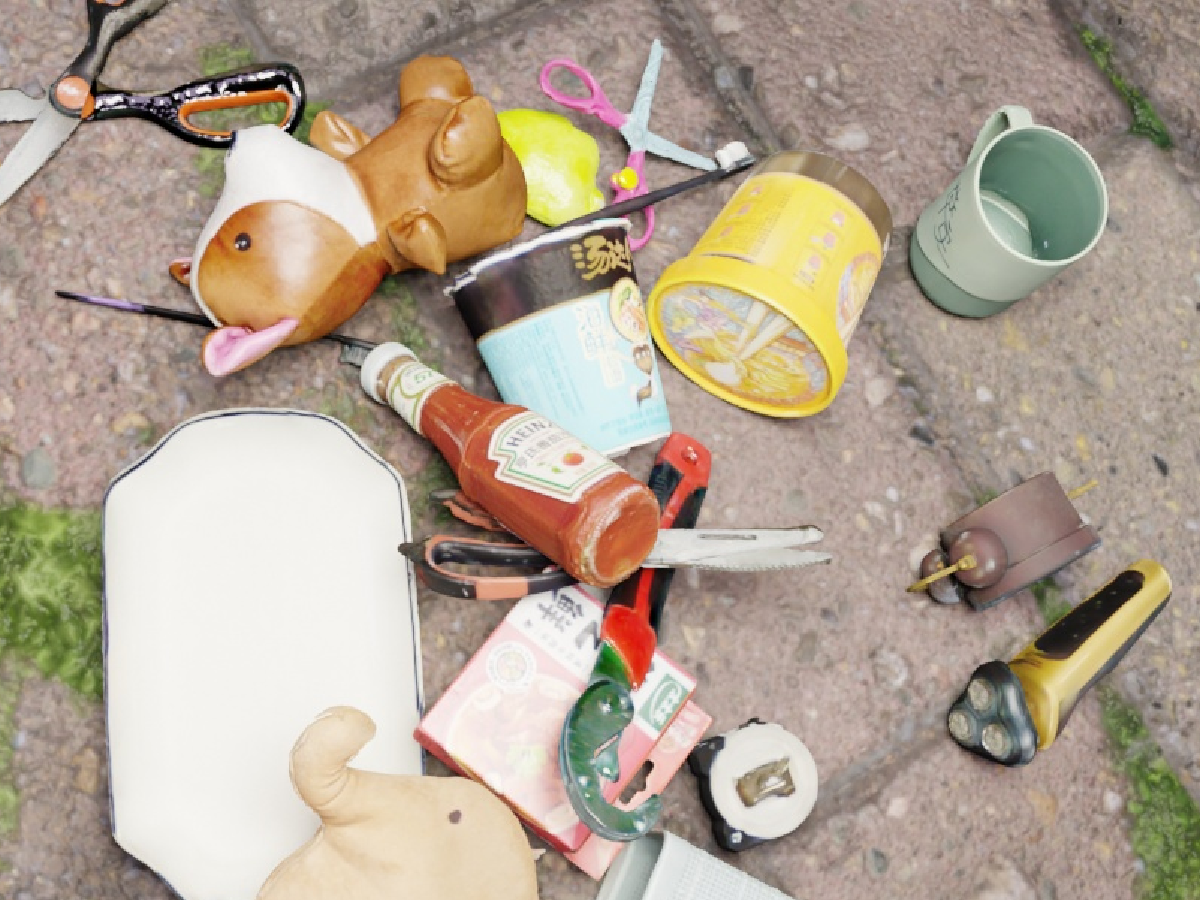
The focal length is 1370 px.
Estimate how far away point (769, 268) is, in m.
0.731
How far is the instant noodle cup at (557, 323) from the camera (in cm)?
76.4
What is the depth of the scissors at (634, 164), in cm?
81.2
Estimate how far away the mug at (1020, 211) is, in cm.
82.2
